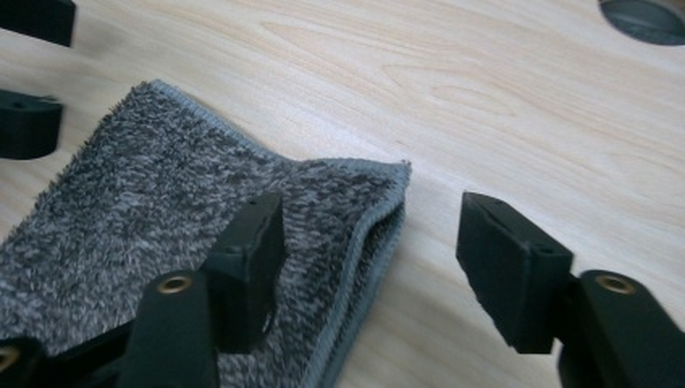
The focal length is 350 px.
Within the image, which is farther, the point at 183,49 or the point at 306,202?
the point at 183,49

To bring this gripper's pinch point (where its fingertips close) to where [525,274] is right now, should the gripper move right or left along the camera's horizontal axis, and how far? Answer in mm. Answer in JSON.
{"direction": "right", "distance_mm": 28}

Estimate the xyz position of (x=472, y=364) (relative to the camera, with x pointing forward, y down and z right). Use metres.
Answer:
(0.118, 0.057, 0.044)

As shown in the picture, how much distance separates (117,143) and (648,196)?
0.223 metres

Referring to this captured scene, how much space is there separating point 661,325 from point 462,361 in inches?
2.88

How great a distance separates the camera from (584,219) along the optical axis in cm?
13.1

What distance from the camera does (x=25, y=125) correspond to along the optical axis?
11.5 cm

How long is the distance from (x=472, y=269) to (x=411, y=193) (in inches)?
2.13

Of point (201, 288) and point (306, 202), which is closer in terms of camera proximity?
point (201, 288)

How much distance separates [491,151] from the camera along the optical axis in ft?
0.475

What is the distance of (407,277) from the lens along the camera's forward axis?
13.1 cm

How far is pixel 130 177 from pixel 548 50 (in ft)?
0.648

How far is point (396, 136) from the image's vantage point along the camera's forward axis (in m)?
0.153

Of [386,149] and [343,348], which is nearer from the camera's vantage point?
[343,348]

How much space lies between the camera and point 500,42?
0.165m

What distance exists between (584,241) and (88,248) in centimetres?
19.5

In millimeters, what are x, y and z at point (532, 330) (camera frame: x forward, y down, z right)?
(72, 28, 39)

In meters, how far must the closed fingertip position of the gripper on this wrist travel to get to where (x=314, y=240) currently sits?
0.027

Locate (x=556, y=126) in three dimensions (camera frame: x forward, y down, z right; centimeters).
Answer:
(14.5, -2.8, 9.0)

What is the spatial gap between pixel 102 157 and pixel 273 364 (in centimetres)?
12.1

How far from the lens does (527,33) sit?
0.165 meters

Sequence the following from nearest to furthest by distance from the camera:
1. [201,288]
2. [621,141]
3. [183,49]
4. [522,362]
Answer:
[201,288], [522,362], [621,141], [183,49]

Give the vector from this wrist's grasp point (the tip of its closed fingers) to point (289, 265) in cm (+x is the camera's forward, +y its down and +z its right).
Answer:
(1.5, 1.8, -2.8)

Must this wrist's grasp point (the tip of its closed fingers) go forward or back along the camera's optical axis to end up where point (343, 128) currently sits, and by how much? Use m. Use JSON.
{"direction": "forward", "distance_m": 0.045}

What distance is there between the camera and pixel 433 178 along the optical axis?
0.471 ft

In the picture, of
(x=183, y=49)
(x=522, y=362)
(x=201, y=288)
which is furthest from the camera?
(x=183, y=49)

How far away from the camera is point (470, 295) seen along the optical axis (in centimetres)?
12.6
